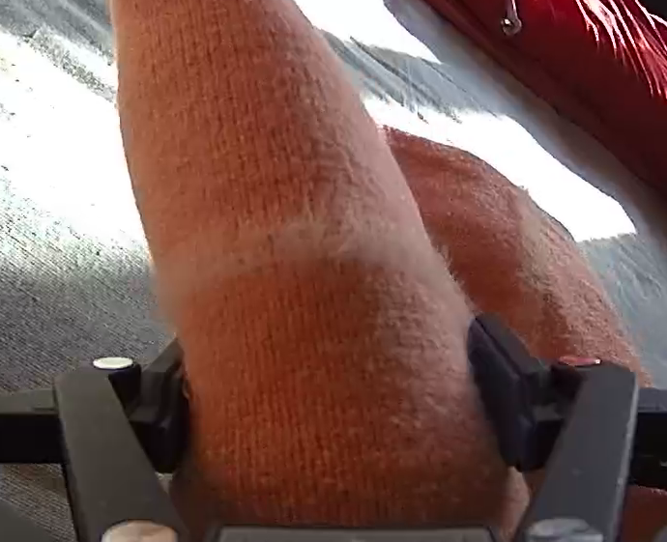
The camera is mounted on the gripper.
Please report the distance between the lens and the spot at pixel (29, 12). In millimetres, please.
About 319 millimetres from the camera.
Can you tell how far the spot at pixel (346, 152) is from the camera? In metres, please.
0.123 metres.
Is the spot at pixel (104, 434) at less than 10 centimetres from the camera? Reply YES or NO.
YES.
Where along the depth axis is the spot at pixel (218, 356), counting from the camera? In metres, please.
About 0.108 metres from the camera.
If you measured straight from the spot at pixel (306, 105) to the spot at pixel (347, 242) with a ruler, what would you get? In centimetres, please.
Looks like 2.6 centimetres.
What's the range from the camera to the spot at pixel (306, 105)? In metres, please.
Roughly 0.123 metres from the viewpoint.
